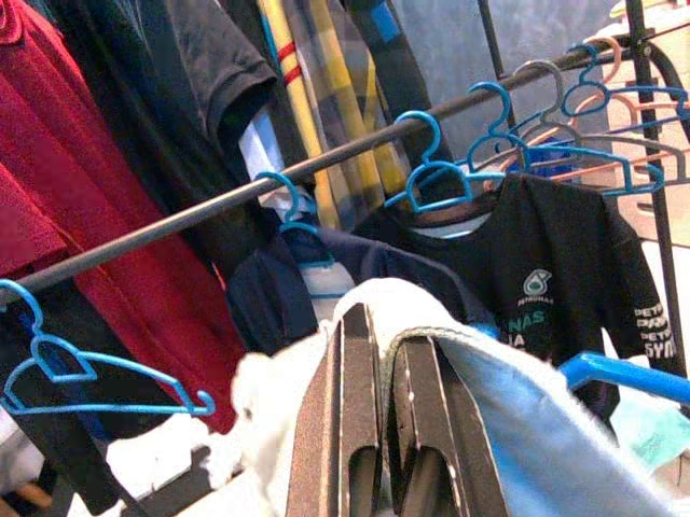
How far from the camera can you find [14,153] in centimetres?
56.7

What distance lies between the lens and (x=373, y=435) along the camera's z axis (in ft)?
0.229

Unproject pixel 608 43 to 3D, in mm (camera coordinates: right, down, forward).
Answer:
(336, -274, 559)

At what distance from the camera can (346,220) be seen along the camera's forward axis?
2.047 feet

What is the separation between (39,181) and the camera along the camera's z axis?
1.905 ft

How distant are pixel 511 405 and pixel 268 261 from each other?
1.567ft

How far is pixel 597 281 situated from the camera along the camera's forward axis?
1.691 ft

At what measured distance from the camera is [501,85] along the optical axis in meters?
0.527

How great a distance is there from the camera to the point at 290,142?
0.561 meters

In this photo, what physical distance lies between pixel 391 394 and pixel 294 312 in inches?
18.86

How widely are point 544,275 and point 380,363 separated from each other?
0.516 m

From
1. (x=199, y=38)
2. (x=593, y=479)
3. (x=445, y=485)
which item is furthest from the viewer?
(x=199, y=38)

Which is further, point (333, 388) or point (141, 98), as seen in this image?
point (141, 98)

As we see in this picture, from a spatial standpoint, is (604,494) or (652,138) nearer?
(604,494)

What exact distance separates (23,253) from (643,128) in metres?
0.809

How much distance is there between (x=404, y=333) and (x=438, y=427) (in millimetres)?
21

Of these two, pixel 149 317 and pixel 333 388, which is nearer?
pixel 333 388

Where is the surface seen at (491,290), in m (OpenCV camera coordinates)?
(0.187, 0.045, 0.569)

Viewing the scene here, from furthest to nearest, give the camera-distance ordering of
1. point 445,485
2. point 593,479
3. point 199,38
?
point 199,38
point 593,479
point 445,485

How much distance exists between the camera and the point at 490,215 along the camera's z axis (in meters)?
0.528

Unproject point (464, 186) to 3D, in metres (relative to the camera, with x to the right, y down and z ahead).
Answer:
(0.140, -0.083, 0.525)

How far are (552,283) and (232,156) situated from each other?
17.25 inches

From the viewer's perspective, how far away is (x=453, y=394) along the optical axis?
0.254ft
